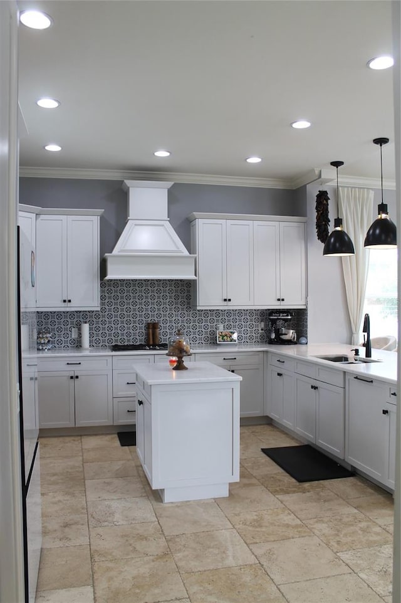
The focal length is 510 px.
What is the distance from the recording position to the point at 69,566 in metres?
2.79

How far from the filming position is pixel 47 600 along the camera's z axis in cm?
247

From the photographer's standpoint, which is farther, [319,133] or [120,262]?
[120,262]

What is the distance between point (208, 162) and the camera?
541 centimetres

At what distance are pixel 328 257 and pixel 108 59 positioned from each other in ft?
12.5

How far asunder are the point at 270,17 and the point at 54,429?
14.2 feet

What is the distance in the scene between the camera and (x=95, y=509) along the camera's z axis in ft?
11.6

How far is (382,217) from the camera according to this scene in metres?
4.24

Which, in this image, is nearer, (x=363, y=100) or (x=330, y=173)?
(x=363, y=100)

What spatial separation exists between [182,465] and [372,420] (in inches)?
57.0

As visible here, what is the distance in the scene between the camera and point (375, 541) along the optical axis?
307 cm

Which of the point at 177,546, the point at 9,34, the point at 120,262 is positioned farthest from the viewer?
the point at 120,262

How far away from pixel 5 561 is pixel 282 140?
417 cm

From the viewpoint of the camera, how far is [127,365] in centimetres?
540

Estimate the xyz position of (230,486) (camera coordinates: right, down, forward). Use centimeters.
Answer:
(23, 143, 398)

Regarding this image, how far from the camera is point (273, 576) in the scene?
106 inches

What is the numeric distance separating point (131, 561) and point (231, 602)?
0.66 metres

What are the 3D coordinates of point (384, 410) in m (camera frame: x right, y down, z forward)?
(1.31, 0.78, 3.66)

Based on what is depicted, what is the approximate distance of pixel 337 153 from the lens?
5.11 m

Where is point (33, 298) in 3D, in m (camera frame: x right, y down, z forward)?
(-0.89, -0.02, 2.74)

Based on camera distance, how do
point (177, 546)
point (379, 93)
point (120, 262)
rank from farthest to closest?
point (120, 262)
point (379, 93)
point (177, 546)

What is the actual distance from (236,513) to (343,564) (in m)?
0.87
